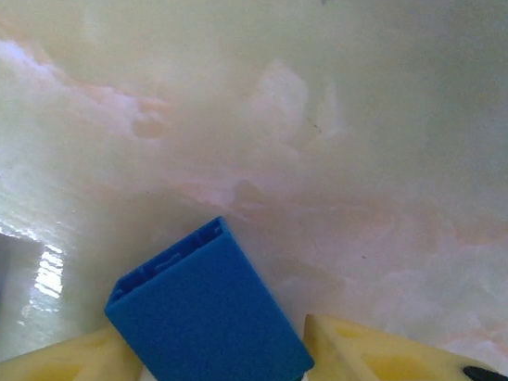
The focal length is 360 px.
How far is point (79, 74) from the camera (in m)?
0.081
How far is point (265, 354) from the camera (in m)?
0.078
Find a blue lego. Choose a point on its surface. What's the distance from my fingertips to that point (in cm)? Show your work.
Where the fingertips would meet: at (221, 333), depth: about 9.3 cm
Blue lego: at (195, 311), depth: about 7.5 cm
Forward = object depth - fingertip depth = 7.5 - 9.3 = -1.8 cm
Right of the fingertips: about -0.6 cm
Down from the fingertips: about -1.2 cm
Straight-line distance = sqrt(forward^2 + right^2 + down^2) = sqrt((-1.8)^2 + (-0.6)^2 + (-1.2)^2) = 2.2 cm
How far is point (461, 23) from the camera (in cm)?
8.6
